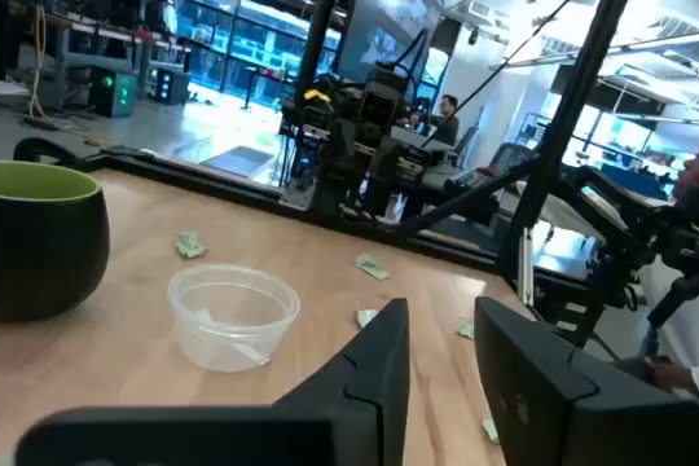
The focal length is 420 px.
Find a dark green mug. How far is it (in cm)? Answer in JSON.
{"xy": [43, 205], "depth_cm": 28.8}
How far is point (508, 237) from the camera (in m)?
0.835
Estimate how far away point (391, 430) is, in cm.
6.7
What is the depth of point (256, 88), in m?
5.096
